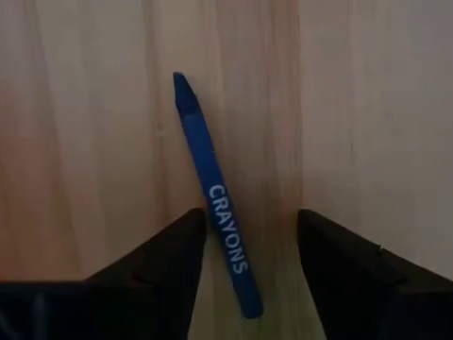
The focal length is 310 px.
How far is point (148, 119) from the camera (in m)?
0.099
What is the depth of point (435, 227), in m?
0.109
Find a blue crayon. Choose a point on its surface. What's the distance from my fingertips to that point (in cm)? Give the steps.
Where the fingertips would meet: at (255, 226), depth ≈ 11.0 cm
Blue crayon: at (210, 193), depth ≈ 9.8 cm
Forward = object depth - fingertip depth = 9.8 - 11.0 = -1.2 cm
Right of the fingertips ≈ -1.5 cm
Down from the fingertips ≈ -1.3 cm
Straight-line distance = √(forward² + right² + down²) = √((-1.2)² + (-1.5)² + (-1.3)²) = 2.3 cm
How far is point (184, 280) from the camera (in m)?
0.076
